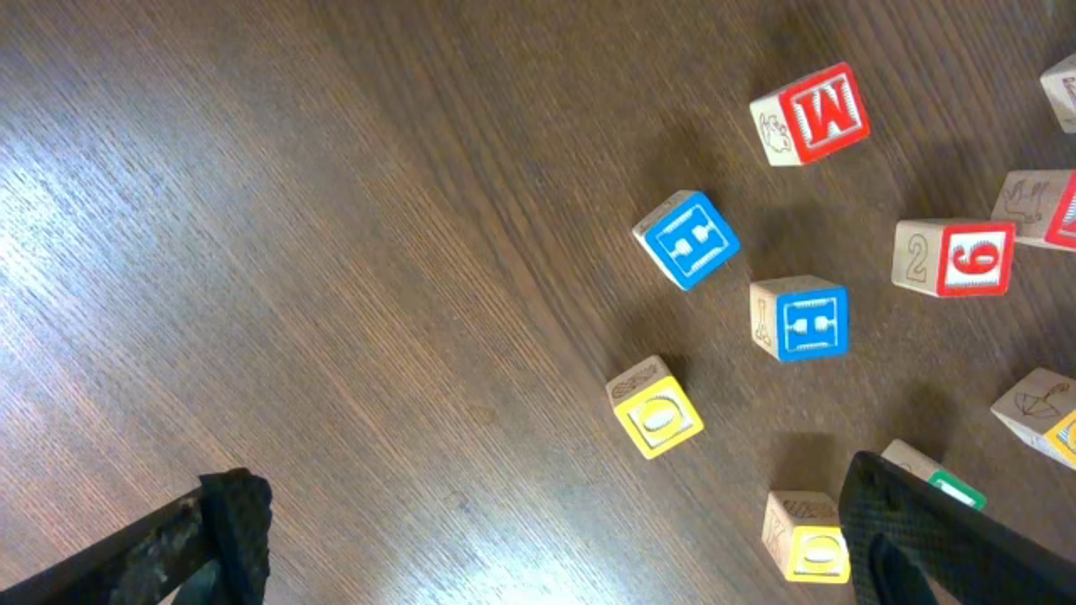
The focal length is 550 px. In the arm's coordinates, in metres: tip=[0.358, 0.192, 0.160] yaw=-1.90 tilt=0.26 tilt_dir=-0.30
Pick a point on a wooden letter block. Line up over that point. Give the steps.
Wooden letter block: at (954, 251)
Spot straight below the gripper: (538, 304)
Error right in the image ≈ 0.171 m
Error up in the image ≈ 0.030 m
Image right, in the arm's axes = (cos(yaw), sin(yaw)) = (cos(-1.90), sin(-1.90)) = (-0.323, -0.946)
Image up, in the arm's axes = (-sin(yaw), cos(yaw)) = (0.946, -0.323)
Move = error right · image right + error up · image up = 0.171 · (-0.323, -0.946) + 0.030 · (0.946, -0.323) = (-0.027, -0.171) m
Goal = tip + move = (0.358, 0.192) + (-0.027, -0.171) = (0.331, 0.021) m
Length of the move = √((-0.027)² + (-0.171)²) = 0.173 m
Lined up before the move (within 0.02 m)? 0.173 ≥ 0.02, so no
